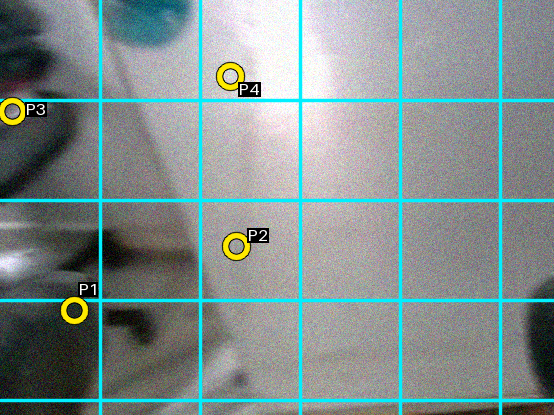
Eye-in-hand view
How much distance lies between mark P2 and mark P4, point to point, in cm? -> Straight line: 16.9 cm.
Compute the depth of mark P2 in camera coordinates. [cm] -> About 62.8 cm.
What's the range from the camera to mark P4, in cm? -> Depth: 52.6 cm.
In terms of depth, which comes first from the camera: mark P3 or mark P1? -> It looks like mark P1 is nearer.
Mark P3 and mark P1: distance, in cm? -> I'd say 108.1 cm.
